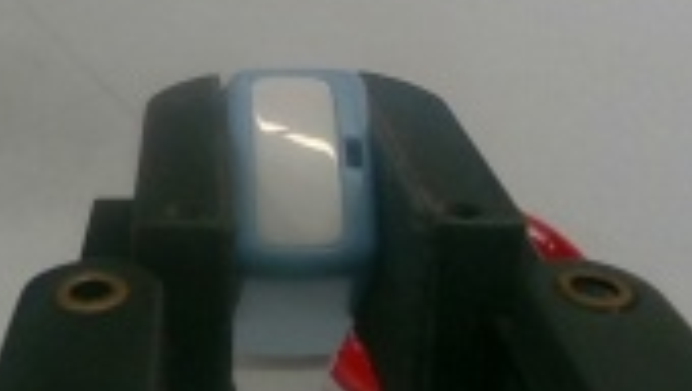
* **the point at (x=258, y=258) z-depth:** 3.4in
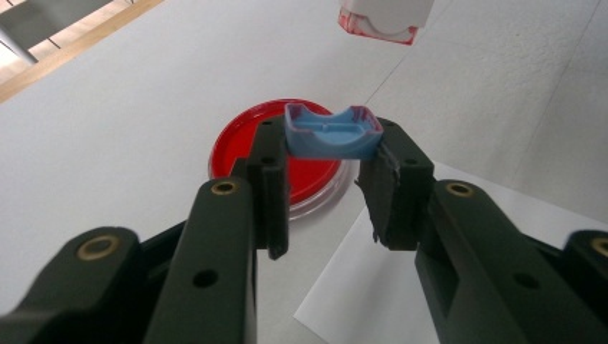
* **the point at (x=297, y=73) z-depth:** 9.2in
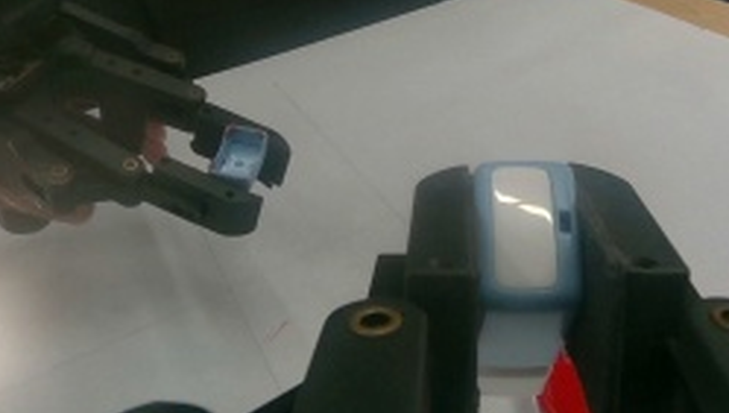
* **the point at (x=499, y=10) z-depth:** 21.1in
